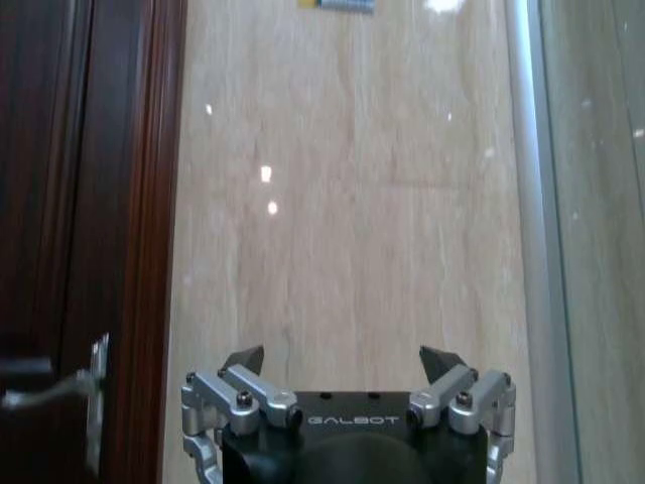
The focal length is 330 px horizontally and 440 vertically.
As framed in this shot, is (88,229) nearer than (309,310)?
No

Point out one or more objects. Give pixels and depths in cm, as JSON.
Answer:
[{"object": "beige wall", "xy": [353, 201], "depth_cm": 47.2}]

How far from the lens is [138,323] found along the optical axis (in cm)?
40.0

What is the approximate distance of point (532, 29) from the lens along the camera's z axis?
0.507 meters

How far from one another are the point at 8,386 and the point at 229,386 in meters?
0.550

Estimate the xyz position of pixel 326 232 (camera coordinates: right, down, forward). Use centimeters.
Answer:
(0.0, -1.7, 46.1)

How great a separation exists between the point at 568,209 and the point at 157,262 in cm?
55.7

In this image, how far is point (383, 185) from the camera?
0.480 m

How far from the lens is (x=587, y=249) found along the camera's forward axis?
17.83 inches

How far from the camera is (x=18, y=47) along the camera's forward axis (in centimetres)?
53.6

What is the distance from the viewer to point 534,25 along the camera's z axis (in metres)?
0.507

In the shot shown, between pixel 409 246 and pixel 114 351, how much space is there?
1.329 ft

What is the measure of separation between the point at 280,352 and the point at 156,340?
0.152 meters

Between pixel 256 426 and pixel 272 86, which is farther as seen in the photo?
pixel 272 86

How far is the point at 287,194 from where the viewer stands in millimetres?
462

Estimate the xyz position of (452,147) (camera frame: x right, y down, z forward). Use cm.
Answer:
(19.3, -11.5, 50.1)

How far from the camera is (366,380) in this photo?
1.445 ft

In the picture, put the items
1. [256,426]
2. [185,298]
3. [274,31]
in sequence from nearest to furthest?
[256,426] < [185,298] < [274,31]
